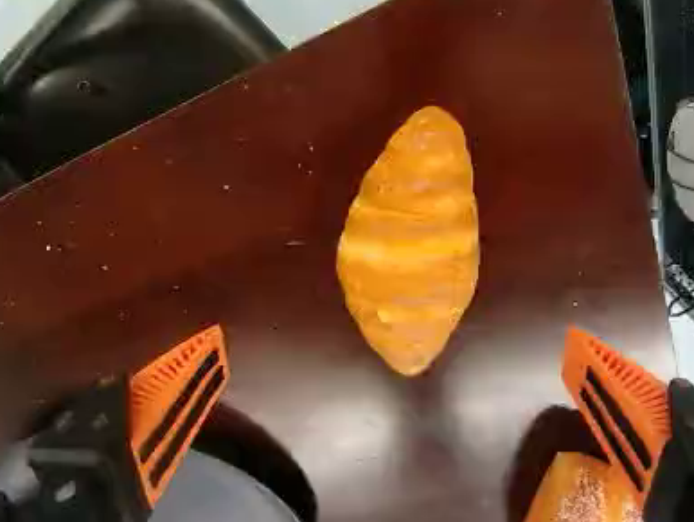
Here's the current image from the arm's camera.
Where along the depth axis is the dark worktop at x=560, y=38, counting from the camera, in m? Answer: 0.166 metres.
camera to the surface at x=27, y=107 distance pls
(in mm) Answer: 566 millimetres.
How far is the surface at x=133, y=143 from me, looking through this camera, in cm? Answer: 21.8 centimetres.
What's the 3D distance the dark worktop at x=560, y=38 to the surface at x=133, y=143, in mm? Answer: 200 millimetres.
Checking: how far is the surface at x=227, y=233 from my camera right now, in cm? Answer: 23.6 centimetres.
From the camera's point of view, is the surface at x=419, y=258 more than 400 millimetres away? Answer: No.
